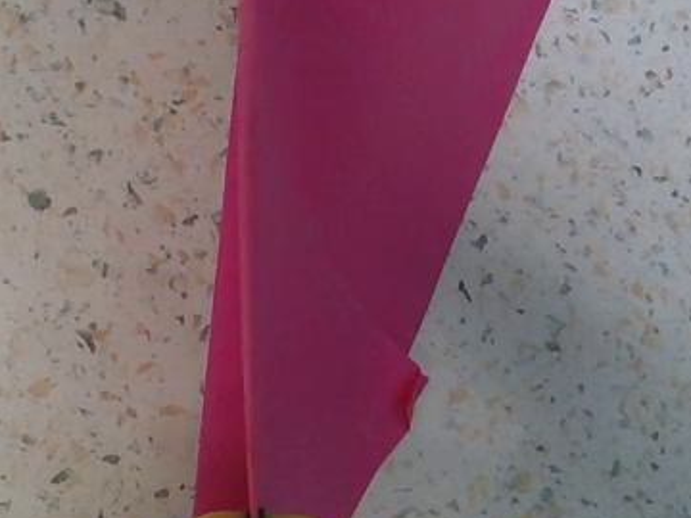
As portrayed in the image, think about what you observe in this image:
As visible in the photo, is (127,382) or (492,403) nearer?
(127,382)

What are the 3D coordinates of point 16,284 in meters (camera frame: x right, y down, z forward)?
(-0.053, 0.004, 0.116)

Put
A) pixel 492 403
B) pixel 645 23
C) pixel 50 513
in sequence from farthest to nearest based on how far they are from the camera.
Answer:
pixel 645 23, pixel 492 403, pixel 50 513

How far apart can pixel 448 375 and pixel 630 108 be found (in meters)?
0.071

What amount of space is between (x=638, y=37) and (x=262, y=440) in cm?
11.8

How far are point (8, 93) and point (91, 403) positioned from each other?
0.176ft

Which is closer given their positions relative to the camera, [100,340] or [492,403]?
[100,340]

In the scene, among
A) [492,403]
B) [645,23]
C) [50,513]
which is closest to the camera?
[50,513]

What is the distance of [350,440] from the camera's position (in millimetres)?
130

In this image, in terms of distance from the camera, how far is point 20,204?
0.118m

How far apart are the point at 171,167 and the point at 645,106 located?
0.333ft

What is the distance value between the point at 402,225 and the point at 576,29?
0.061 m

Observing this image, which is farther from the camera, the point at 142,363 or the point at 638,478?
the point at 638,478

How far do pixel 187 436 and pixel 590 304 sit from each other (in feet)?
0.272

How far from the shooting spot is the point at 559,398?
0.148 metres

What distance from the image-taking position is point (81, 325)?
0.388 ft

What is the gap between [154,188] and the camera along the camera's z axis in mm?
126

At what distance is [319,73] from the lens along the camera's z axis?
0.451 ft

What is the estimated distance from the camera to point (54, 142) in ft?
0.398

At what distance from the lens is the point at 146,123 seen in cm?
12.8

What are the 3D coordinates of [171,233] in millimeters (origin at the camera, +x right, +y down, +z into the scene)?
(-30, -4, 126)

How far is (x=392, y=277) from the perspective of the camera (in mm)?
138

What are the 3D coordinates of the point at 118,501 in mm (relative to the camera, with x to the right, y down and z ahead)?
(-36, 39, 116)
